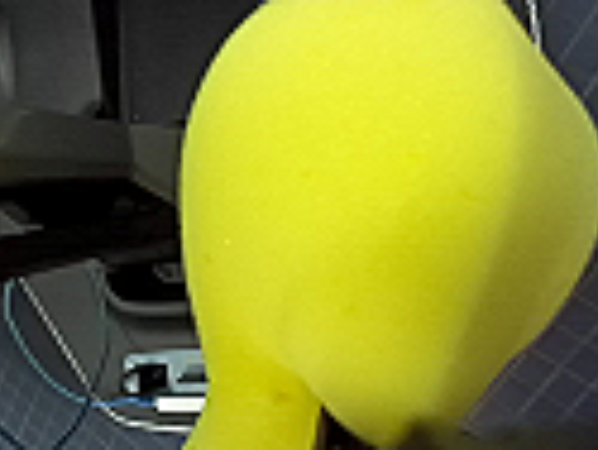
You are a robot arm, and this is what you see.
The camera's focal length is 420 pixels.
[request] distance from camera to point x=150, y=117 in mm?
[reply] About 467 millimeters
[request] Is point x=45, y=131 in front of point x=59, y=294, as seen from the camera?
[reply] Yes
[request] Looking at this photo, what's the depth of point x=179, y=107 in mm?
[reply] About 459 millimeters
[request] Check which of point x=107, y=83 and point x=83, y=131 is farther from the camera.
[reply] Point x=107, y=83
